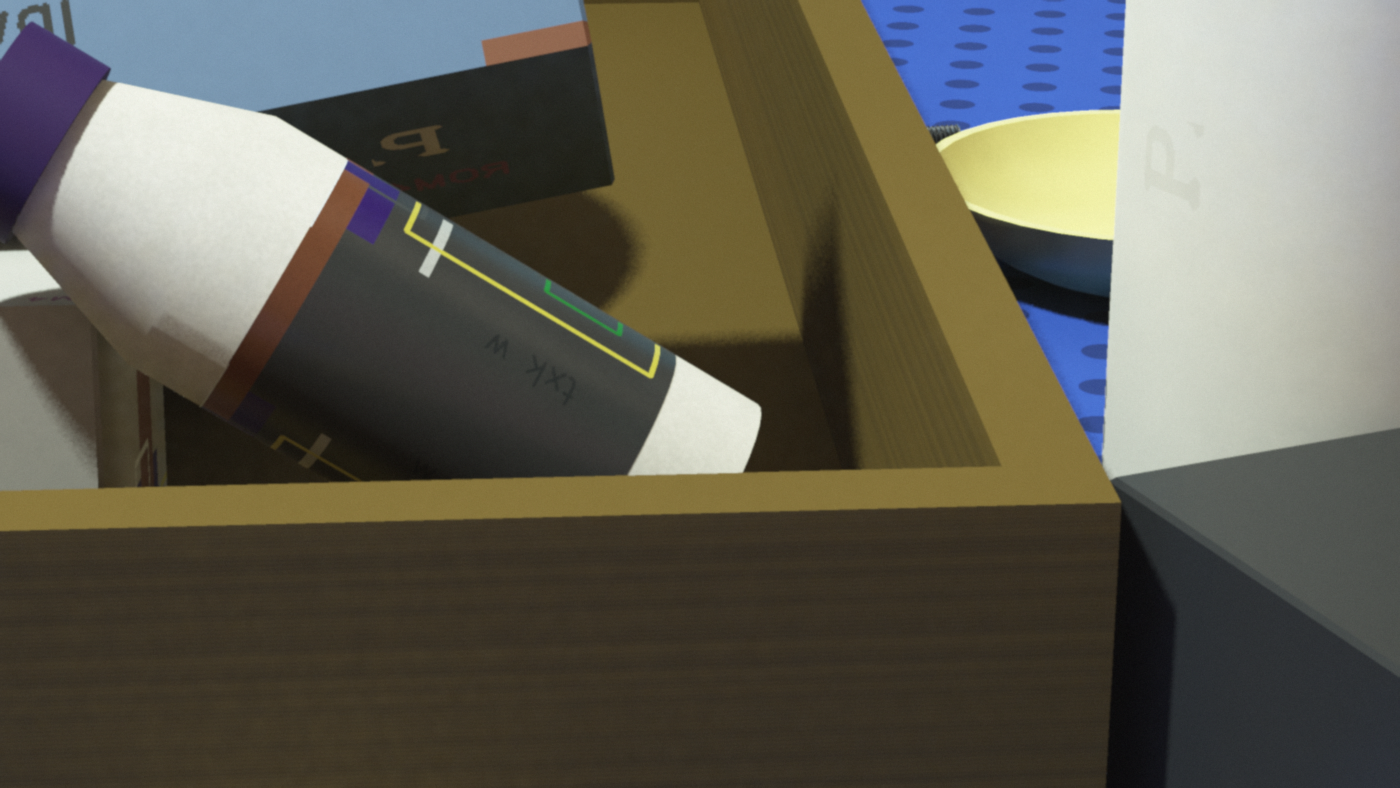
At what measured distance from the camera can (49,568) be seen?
1.313 ft

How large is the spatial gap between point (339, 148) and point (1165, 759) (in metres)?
0.189

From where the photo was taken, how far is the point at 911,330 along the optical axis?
506 mm

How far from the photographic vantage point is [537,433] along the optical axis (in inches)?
17.38

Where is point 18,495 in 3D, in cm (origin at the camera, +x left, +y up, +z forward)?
(9.1, -1.3, 40.9)

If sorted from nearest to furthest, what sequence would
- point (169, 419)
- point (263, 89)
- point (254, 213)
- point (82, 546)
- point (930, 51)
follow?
point (82, 546) < point (254, 213) < point (263, 89) < point (169, 419) < point (930, 51)

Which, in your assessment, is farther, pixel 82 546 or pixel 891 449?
pixel 891 449

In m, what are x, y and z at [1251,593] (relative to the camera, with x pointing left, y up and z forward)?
(-0.071, -0.026, 0.398)

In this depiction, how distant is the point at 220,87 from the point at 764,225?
0.880ft

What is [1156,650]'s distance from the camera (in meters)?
0.422

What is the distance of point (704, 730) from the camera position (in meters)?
0.415

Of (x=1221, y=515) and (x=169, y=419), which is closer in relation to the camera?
(x=1221, y=515)

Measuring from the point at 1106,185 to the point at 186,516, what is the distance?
41.2cm

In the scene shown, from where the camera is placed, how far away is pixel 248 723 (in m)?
0.410

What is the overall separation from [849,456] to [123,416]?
161mm

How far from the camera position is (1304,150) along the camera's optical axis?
17.59 inches

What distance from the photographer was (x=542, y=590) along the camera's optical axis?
406 millimetres
